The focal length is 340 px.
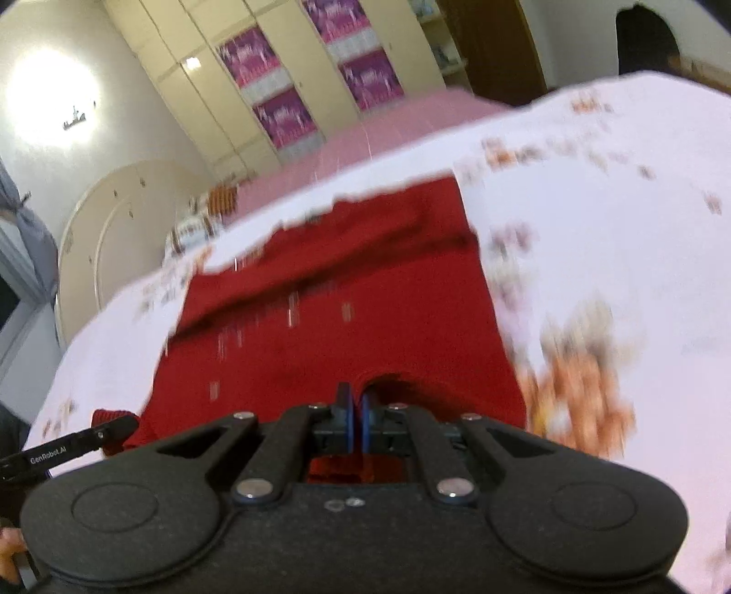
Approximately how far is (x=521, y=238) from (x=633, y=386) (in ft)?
0.63

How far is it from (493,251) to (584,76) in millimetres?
3095

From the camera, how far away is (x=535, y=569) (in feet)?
0.12

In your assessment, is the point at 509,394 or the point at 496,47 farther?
the point at 496,47

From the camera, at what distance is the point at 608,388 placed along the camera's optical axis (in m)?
0.18

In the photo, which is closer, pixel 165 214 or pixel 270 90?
pixel 165 214

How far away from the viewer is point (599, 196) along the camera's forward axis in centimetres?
29.9

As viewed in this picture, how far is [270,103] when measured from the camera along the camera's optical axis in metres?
2.25

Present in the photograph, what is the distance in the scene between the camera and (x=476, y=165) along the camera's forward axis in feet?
1.51

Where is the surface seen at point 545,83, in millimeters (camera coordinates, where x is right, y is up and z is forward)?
(1874, 2280, 2469)

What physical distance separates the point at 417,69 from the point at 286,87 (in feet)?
3.35

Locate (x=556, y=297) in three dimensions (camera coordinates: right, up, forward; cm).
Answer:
(16.4, 1.1, 24.9)

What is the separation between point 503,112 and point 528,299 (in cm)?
130.7

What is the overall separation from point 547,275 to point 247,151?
280.1 centimetres

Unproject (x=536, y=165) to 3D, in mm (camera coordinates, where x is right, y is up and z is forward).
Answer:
(243, 199, 391)

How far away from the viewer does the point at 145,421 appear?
348 mm

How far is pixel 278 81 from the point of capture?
6.984ft

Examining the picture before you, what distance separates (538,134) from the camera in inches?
17.63

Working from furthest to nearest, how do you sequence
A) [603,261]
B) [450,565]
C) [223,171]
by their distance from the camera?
[223,171] → [603,261] → [450,565]

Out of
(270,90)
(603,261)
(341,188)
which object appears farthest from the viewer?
(270,90)

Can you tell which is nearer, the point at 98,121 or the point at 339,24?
the point at 98,121

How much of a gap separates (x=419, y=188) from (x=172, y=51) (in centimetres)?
280.8

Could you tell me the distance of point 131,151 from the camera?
1.68m
